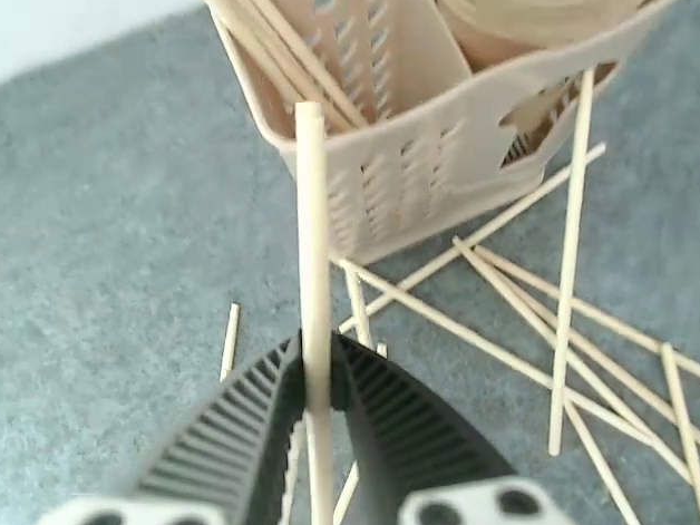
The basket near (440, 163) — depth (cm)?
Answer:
Approximately 20.6 centimeters.
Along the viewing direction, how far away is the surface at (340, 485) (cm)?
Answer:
27.6 centimeters or so.
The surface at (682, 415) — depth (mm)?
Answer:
Approximately 266 millimeters.
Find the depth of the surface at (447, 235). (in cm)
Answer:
Somewhere near 30.3 centimeters.
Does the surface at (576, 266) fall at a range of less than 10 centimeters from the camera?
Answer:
No.
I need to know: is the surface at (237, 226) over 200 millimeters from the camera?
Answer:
Yes.
